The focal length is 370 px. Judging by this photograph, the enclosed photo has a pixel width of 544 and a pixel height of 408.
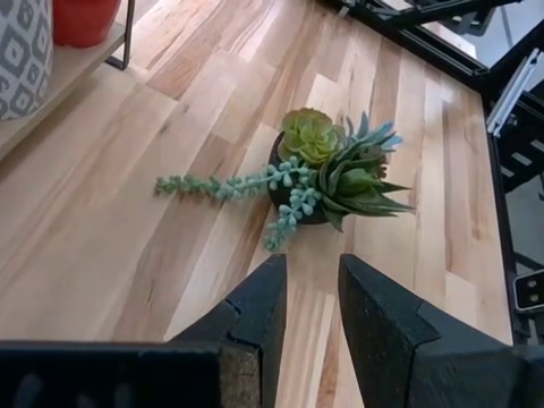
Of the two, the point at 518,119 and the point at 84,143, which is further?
the point at 518,119

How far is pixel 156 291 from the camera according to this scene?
0.948ft

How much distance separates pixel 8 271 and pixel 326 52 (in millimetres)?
488

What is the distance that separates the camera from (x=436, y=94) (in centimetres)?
63.0

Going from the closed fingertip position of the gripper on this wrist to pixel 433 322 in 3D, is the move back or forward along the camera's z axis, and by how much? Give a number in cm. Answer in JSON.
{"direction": "back", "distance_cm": 4.4}

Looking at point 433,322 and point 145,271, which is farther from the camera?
point 145,271

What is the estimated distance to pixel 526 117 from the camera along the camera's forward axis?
697 millimetres

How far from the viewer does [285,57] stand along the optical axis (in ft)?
1.675

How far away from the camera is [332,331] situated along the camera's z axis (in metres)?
0.328

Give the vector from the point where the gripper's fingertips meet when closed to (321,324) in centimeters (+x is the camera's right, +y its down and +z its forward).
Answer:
(3.1, 8.8, 21.8)

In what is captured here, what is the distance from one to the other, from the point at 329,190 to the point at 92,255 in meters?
0.193

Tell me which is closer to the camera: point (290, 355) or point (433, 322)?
point (433, 322)

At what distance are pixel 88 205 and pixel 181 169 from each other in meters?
0.088

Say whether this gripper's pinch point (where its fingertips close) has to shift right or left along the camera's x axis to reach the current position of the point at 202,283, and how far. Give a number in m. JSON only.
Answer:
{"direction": "left", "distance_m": 0.071}

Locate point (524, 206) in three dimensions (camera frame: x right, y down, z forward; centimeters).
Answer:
(157.7, 1.7, 222.8)

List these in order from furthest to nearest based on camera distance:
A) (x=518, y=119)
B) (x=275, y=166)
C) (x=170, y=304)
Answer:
(x=518, y=119), (x=275, y=166), (x=170, y=304)

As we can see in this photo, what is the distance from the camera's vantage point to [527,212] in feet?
7.248

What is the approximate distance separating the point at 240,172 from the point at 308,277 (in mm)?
125

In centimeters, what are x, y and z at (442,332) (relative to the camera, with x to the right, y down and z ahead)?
(2.9, 2.2, 6.1)

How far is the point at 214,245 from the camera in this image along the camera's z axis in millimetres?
327

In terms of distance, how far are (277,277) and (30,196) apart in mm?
278

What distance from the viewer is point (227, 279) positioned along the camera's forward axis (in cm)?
31.6

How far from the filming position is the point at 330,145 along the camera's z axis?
13.17 inches

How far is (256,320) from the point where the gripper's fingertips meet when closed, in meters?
0.046

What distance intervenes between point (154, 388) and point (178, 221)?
29.9cm

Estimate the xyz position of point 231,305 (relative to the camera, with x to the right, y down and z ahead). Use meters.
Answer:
(-0.008, 0.020, 0.072)

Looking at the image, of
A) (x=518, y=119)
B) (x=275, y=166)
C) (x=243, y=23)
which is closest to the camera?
(x=275, y=166)
